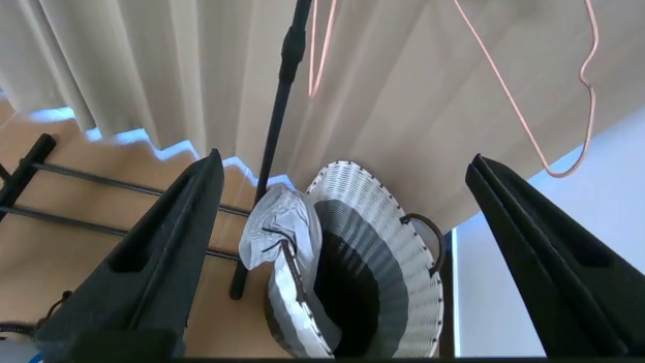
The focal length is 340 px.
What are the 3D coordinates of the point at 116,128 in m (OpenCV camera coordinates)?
(-0.674, -0.172, 1.100)

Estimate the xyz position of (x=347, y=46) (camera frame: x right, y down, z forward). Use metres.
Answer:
(0.059, -0.313, 0.779)

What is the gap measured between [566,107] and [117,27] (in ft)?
3.489

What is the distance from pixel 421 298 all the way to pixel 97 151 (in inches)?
42.34

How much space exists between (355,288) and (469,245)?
0.400 metres

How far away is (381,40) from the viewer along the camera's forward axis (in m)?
0.757

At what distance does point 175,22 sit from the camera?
786 millimetres

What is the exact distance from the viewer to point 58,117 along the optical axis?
1095 mm

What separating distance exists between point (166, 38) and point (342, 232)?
2.317ft

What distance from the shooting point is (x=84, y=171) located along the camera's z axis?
41.60 inches

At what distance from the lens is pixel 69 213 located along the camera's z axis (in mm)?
988

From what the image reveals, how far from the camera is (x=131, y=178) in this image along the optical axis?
3.562 feet

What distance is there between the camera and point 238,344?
0.948 metres

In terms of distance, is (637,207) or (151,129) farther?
(151,129)

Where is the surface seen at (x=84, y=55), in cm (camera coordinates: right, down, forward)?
(-59.7, -31.7, 84.1)

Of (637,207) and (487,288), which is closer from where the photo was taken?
(637,207)

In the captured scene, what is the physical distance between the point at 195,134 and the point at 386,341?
0.863 meters

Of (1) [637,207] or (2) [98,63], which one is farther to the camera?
(2) [98,63]

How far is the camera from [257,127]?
105.5cm

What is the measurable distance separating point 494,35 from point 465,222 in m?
0.647

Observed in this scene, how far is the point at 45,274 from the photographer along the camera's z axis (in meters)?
0.907
